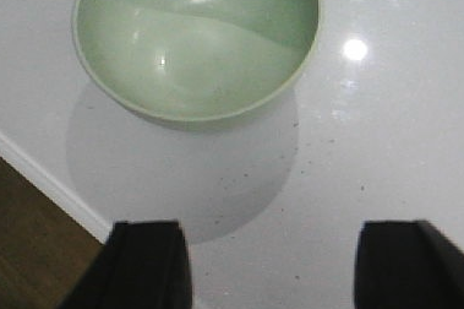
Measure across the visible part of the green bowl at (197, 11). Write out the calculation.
Real span ≈ 12.8 cm
Edges: (74, 19), (317, 19)
Apparent span = 317 - 74 = 243 px
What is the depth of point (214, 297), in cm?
31.5
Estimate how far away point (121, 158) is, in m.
0.350
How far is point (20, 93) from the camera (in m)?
0.369
